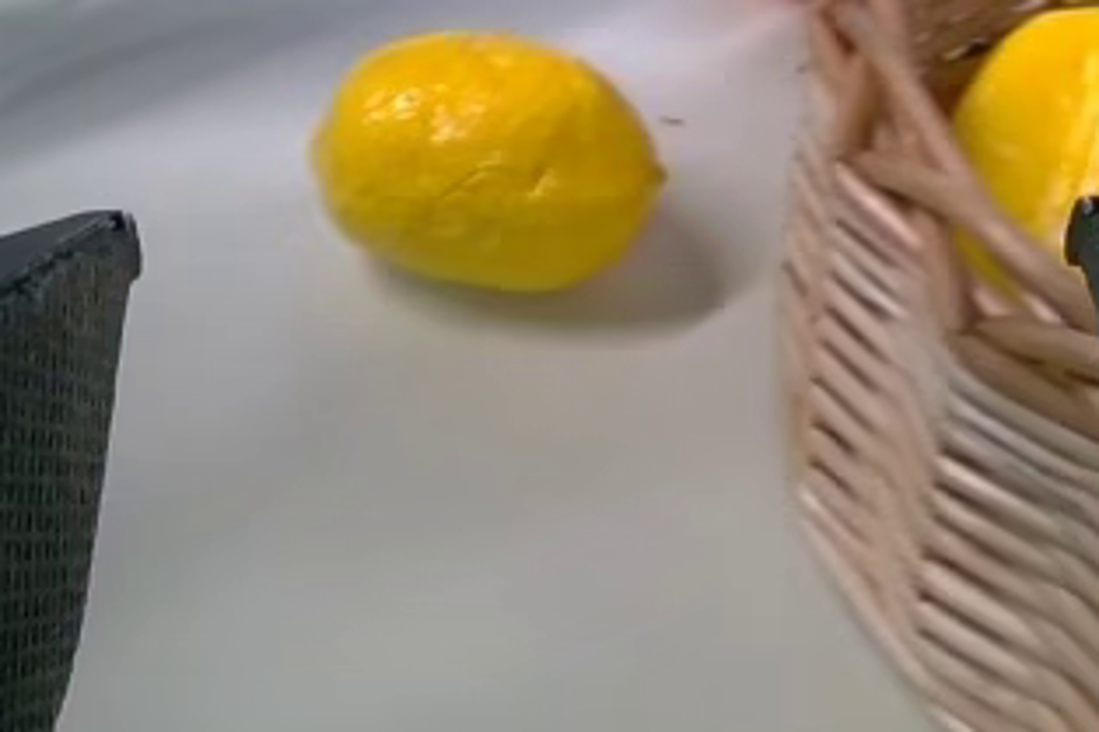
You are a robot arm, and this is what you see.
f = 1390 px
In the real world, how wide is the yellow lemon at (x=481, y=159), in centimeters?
Best guess: 6.7 centimeters.
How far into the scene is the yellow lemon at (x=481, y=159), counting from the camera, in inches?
Roughly 10.6 inches from the viewpoint.
